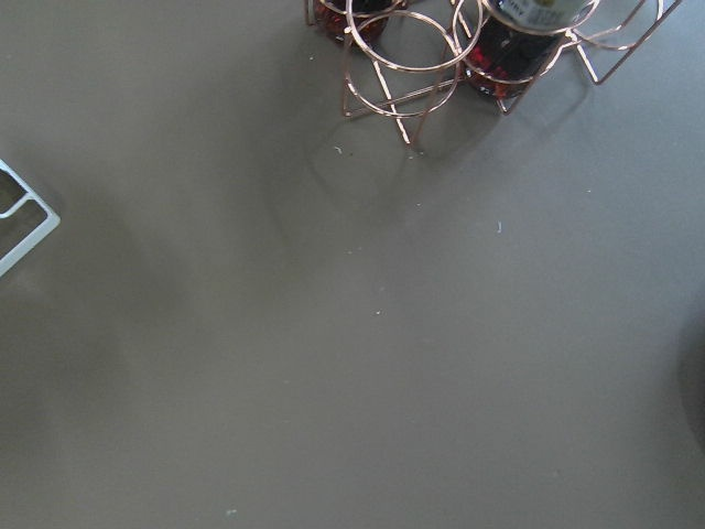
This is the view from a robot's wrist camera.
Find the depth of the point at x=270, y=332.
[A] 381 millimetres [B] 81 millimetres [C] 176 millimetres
A
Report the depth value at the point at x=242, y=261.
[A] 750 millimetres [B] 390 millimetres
B
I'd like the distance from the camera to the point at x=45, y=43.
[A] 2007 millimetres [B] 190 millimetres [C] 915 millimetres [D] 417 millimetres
D
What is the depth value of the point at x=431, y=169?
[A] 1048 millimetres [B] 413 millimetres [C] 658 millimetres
B
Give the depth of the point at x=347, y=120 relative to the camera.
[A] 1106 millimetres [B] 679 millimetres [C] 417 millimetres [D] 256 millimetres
C
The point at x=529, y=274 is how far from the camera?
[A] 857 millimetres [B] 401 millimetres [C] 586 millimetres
B
